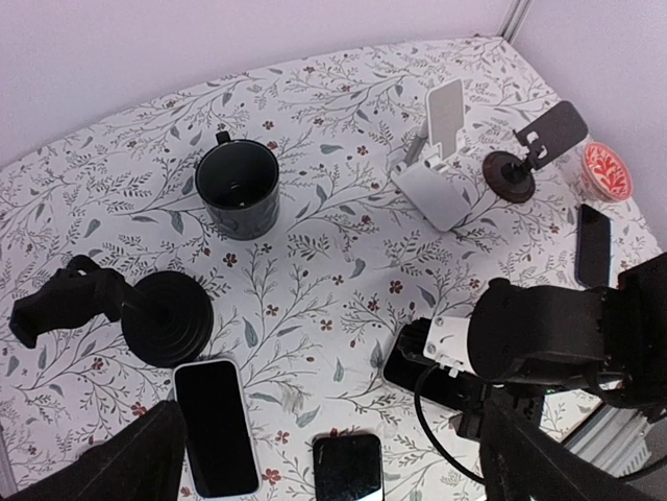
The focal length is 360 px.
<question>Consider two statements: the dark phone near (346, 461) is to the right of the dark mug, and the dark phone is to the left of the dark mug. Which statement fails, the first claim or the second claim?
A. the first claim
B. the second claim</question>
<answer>B. the second claim</answer>
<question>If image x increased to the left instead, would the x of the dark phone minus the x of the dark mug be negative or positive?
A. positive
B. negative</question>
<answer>B. negative</answer>
